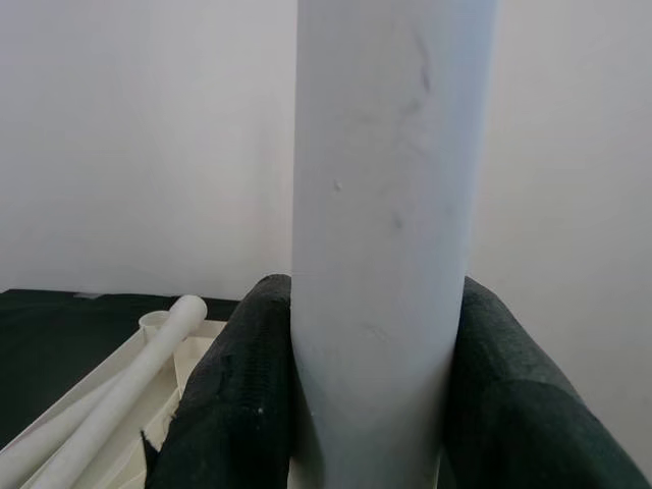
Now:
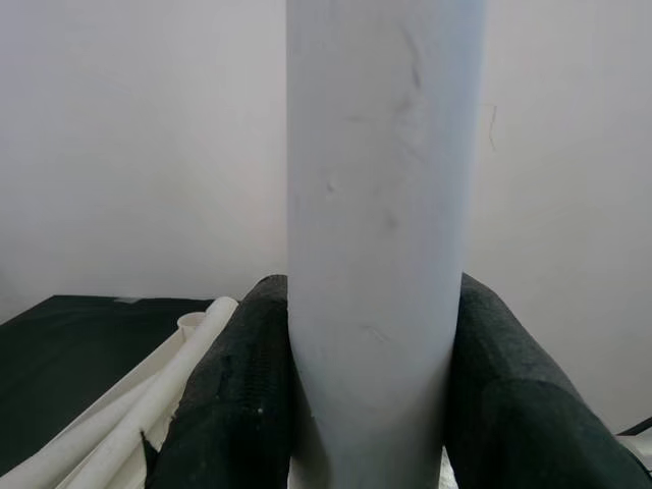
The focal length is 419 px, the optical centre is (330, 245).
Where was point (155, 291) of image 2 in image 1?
[119, 287]
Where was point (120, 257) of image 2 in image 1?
[83, 251]
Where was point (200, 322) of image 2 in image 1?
[163, 321]
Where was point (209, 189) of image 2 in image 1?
[177, 185]
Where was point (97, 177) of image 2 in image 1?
[58, 169]
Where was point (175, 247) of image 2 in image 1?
[141, 242]
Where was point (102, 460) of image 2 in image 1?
[58, 466]
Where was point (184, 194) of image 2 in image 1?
[151, 189]
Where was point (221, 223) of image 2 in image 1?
[189, 220]
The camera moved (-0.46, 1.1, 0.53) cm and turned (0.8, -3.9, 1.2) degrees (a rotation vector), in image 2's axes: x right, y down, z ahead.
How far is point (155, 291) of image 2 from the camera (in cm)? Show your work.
In image 1: (119, 287)
Lens distortion: small
With the camera's turn undone = (119, 287) rotated by (-0.8, 3.9, -1.2) degrees = (154, 296)
Parallax in y = 296 - 291 = 5 px, too small to triangulate
Estimated depth ≈ 85.7 cm
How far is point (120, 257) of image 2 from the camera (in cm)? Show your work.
In image 1: (83, 251)
Lens distortion: small
With the camera's turn undone = (83, 251) rotated by (-0.8, 3.9, -1.2) degrees = (120, 261)
Parallax in y = 261 - 257 = 4 px, too small to triangulate
Estimated depth ≈ 83.9 cm
